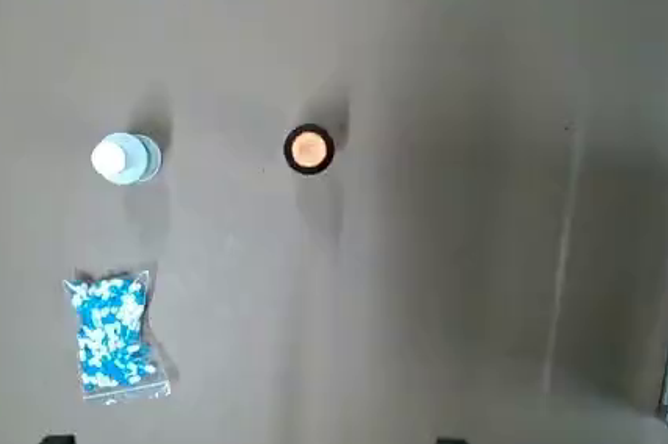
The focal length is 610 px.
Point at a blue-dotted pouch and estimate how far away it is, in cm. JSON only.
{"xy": [121, 360], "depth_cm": 62.8}
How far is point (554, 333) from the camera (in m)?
0.626
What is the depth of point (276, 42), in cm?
58.5
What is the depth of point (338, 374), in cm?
63.7
